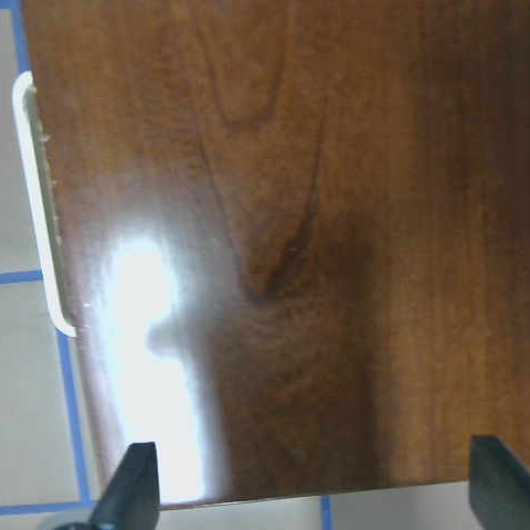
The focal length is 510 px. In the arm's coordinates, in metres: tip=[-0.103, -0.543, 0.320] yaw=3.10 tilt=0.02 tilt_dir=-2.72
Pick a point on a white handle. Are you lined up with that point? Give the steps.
White handle: at (32, 181)
Going straight down, the gripper lands at: (290, 350)
Gap right in the image ≈ -0.172 m
Gap up in the image ≈ 0.100 m
Image right, in the arm's axes = (cos(yaw), sin(yaw)) = (cos(3.10), sin(3.10)) = (-0.999, 0.042)
Image up, in the arm's axes = (-sin(yaw), cos(yaw)) = (-0.042, -0.999)
Move = gap right · image right + gap up · image up = -0.172 · (-0.999, 0.042) + 0.100 · (-0.042, -0.999) = (0.168, -0.107) m
New position = tip + move = (-0.103, -0.543) + (0.168, -0.107) = (0.065, -0.650) m
Length of the move = √(0.168² + (-0.107)²) = 0.199 m
Lined up (within 0.02 m)? 0.199 ≥ 0.02, so no
